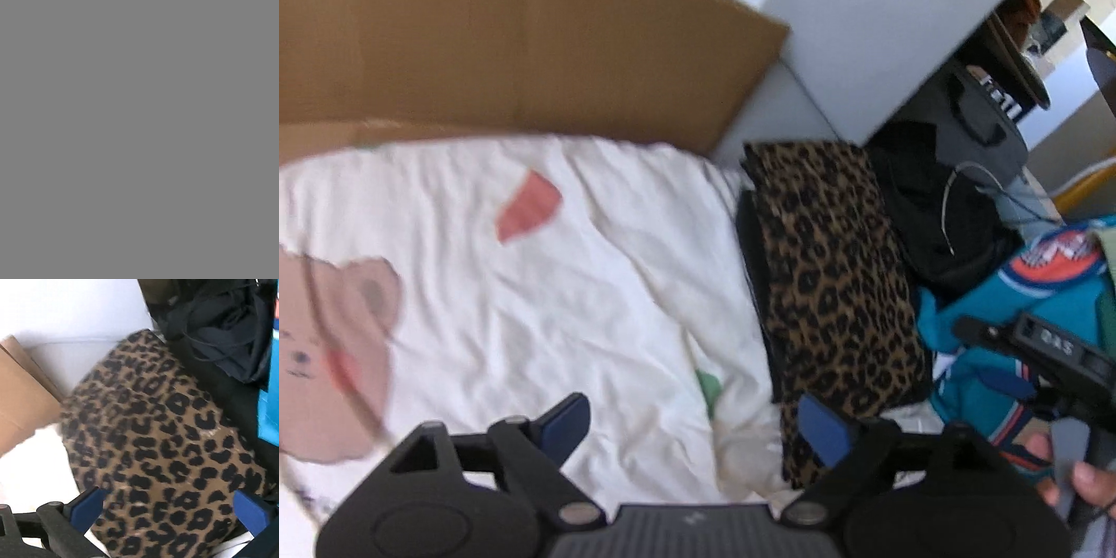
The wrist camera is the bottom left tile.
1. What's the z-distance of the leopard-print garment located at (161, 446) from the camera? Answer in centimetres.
The range from the camera to the leopard-print garment located at (161, 446) is 27.0 centimetres.
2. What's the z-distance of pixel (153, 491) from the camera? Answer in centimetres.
The range from the camera to pixel (153, 491) is 24.8 centimetres.
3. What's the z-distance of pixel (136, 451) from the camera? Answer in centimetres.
The range from the camera to pixel (136, 451) is 27.1 centimetres.
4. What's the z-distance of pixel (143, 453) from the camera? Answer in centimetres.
The range from the camera to pixel (143, 453) is 26.8 centimetres.
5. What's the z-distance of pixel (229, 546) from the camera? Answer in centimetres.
The range from the camera to pixel (229, 546) is 22.9 centimetres.
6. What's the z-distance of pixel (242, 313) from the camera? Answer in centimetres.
The range from the camera to pixel (242, 313) is 36.8 centimetres.
